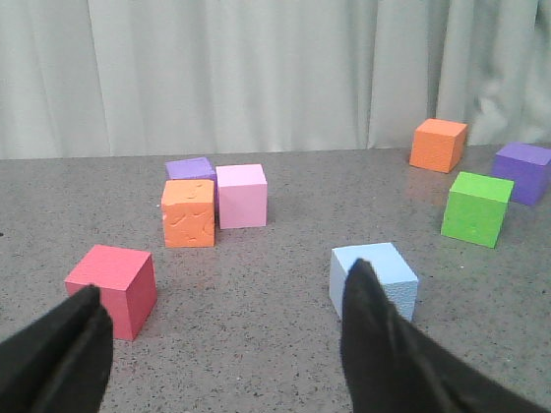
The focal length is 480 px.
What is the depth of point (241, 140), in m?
0.827
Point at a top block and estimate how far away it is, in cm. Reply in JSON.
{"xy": [438, 140], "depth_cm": 72.3}
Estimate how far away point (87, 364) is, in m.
0.093
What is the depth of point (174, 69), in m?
0.769
